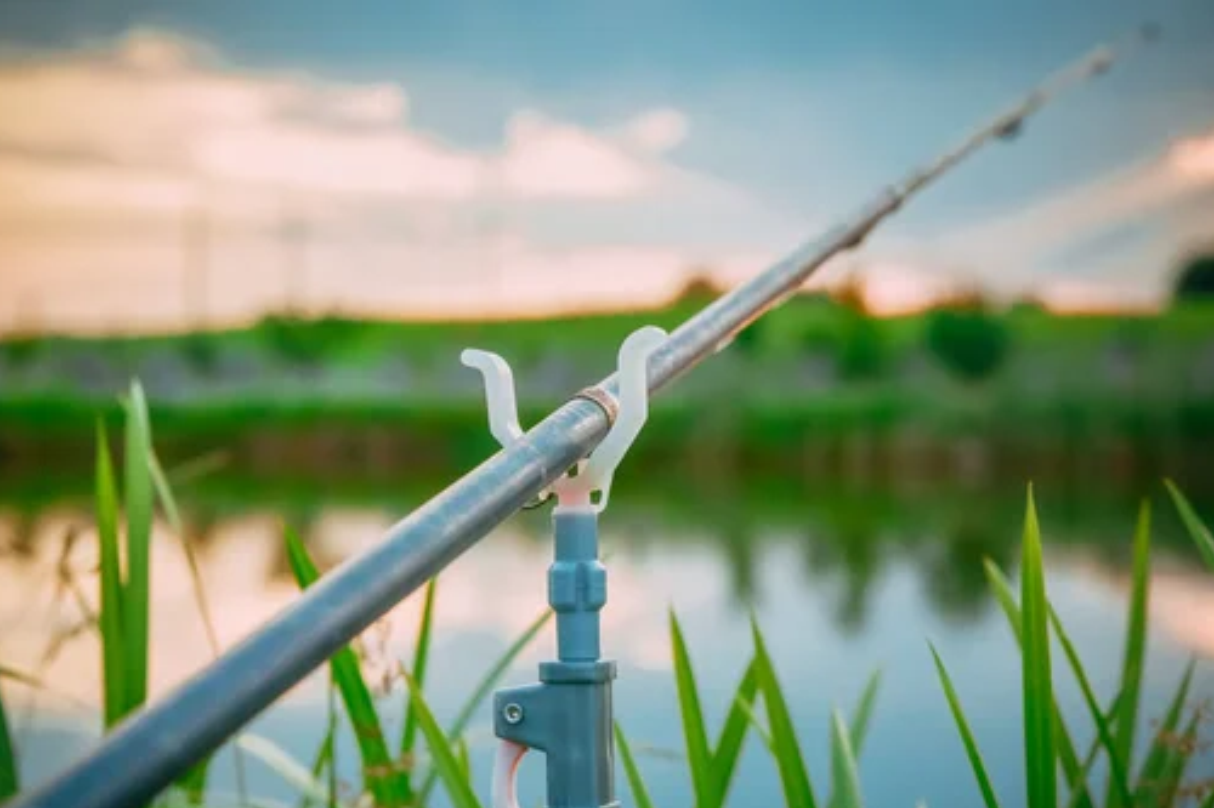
what is distance of the grey plastic connector @ (569,738) to the camera
Use a full sentence. Relative to the camera, the grey plastic connector @ (569,738) sits at a depth of 64.8 centimeters.
How far from the camera would you say the white plastic hook rest @ (625,411) is? Use a full sentence. The white plastic hook rest @ (625,411) lies at roughly 63.8 centimeters from the camera.
What's the range from the camera to the point at (557,442)? Use a full sentence. Along the camera's viewing axis, the point at (557,442) is 60.1 centimeters out.
how far the grey plastic connector @ (569,738) from the white plastic hook rest @ (625,411)
Use a full sentence. The real-world distance between the grey plastic connector @ (569,738) and the white plastic hook rest @ (625,411) is approximately 9.2 centimeters.
If I'm looking through this camera, how far away is the point at (479,508)? Use a full sentence. The camera sees the point at (479,508) at a depth of 56.4 centimeters.
Quick one: depth of the point at (188,726)? Answer in a sentence. The camera's distance to the point at (188,726) comes out to 49.2 centimeters.
At what distance from the camera does the point at (496,496) appear? Tell me briefly. The point at (496,496) is at a depth of 57.1 centimeters.
